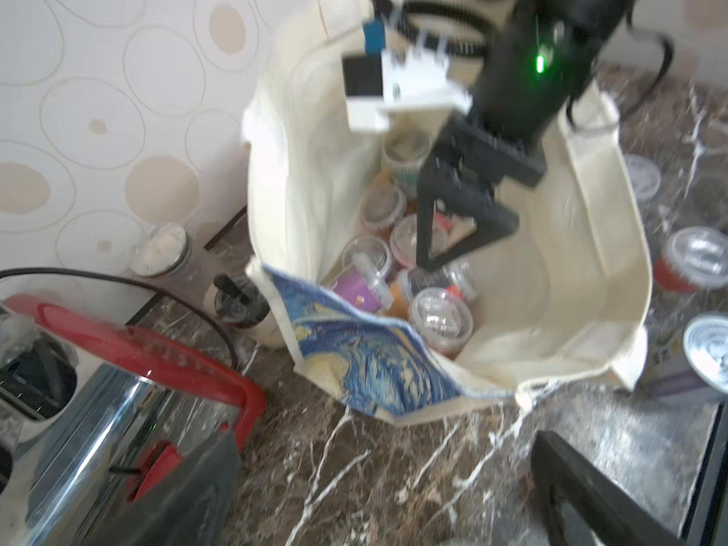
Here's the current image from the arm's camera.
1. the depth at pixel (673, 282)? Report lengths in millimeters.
Around 338 millimeters
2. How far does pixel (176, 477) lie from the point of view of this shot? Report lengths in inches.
Around 3 inches
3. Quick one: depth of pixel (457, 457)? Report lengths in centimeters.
Around 34 centimeters
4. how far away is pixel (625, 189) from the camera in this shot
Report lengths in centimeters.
Around 20 centimeters
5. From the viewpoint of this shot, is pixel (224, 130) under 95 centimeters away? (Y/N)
Y
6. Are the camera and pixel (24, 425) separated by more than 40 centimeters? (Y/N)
N
